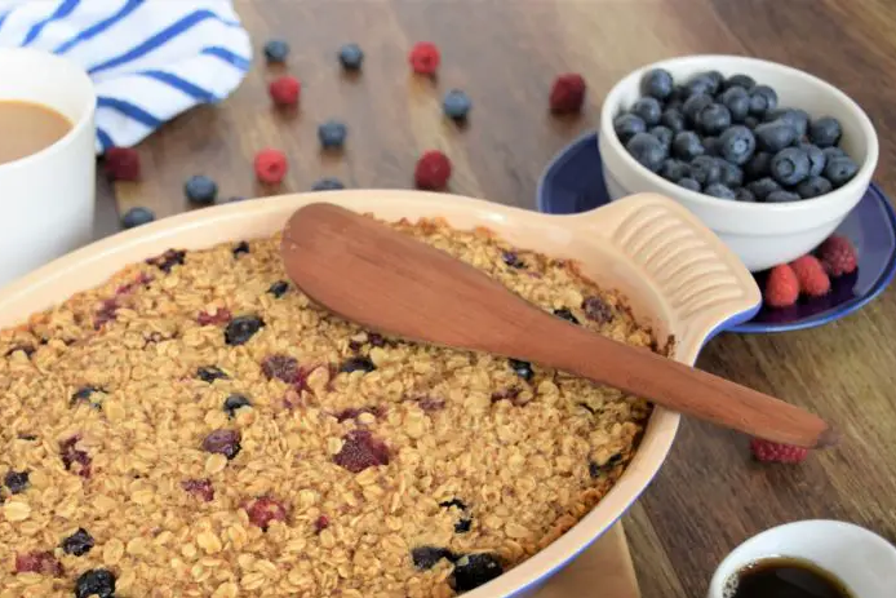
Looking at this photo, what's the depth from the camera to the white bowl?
From where the picture was taken, the white bowl is about 0.699 metres away.
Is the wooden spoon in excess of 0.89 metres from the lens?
no
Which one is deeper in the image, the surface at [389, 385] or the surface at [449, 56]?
For the surface at [449, 56] versus the surface at [389, 385], the deeper object is the surface at [449, 56].
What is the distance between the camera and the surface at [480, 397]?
The distance from the camera to the surface at [480, 397] is 0.631 metres.
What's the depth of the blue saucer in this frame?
In camera coordinates, the blue saucer has a depth of 0.723 metres.
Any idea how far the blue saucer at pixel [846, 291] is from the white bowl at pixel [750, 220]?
Taking depth into account, the blue saucer at pixel [846, 291] and the white bowl at pixel [750, 220] are 0.056 metres apart.
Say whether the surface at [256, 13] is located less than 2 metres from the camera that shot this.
yes
